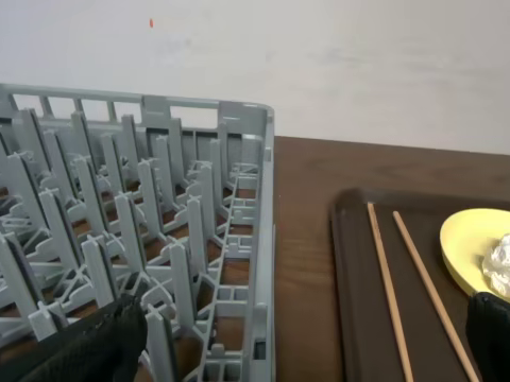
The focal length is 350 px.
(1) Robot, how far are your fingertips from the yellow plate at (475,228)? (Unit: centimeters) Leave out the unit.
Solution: 37.5
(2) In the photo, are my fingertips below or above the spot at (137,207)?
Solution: below
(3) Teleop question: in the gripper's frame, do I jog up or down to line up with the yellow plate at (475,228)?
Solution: down
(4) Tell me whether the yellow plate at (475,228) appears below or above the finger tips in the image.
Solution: above
